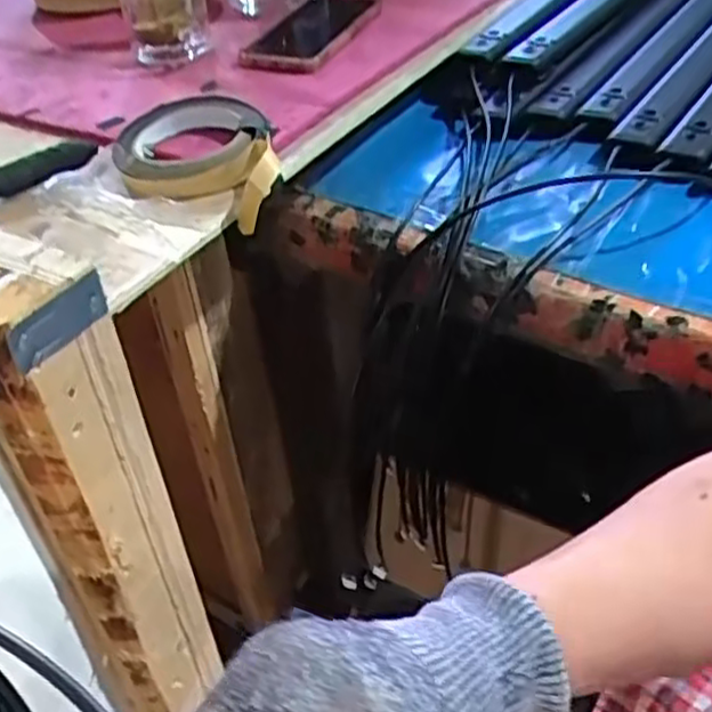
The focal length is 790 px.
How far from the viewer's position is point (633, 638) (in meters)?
0.277

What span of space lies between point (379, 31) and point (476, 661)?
682 mm

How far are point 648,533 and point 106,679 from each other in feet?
1.380

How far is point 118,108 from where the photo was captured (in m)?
0.671

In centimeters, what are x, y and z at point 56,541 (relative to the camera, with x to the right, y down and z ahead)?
(-17.0, 10.5, 44.8)

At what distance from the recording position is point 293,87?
0.628 meters

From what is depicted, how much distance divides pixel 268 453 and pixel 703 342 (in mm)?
508

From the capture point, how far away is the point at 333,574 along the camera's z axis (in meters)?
1.059

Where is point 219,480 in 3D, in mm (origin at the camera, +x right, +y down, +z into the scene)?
(-141, 129, 816)

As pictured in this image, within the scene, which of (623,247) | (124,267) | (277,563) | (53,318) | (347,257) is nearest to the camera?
(53,318)

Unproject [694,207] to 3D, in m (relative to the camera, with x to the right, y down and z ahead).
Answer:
(0.257, -0.113, 0.607)

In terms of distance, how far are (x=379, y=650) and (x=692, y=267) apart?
1.389ft

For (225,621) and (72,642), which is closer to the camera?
(72,642)

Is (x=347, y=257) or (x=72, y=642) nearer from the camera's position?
(x=72, y=642)

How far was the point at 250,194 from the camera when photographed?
1.753ft

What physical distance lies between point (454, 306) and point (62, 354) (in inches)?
12.20

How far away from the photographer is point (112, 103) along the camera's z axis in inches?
26.50

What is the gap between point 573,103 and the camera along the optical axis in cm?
72.5

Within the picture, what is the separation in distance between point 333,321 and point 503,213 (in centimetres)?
21.0

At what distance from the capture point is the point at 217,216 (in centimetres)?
54.3

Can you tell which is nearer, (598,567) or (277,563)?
(598,567)

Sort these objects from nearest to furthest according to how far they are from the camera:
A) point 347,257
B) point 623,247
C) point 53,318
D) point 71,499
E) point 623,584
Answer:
point 623,584 < point 53,318 < point 71,499 < point 623,247 < point 347,257

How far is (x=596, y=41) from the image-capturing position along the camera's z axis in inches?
30.54
